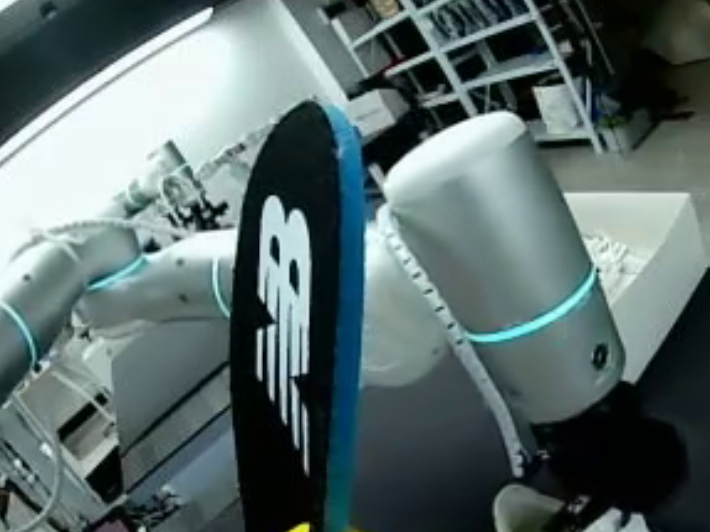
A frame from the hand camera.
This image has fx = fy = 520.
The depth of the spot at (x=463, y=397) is 2.6 ft.
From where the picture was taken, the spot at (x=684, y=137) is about 9.3 ft away.
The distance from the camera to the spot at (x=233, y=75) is 15.6 ft.
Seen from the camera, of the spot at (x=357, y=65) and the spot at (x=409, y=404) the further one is the spot at (x=357, y=65).
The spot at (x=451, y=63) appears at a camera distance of 13.5 ft.
